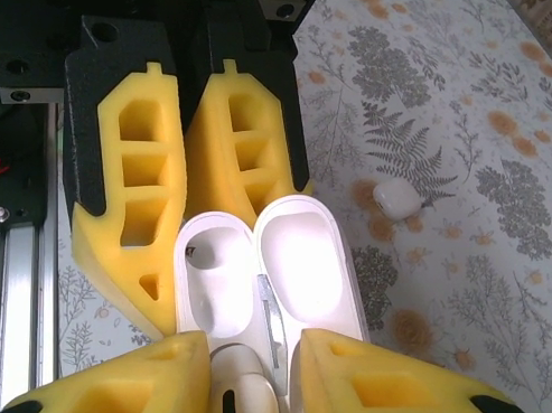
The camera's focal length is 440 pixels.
Would panning the wrist camera slightly right bring the small stubby white plastic earbud at 398,198 nearer the image centre?
Yes.
To group a napkin with the small stubby white plastic earbud at 398,198, which side of the photo, left or right, should it be placed on?
Right.
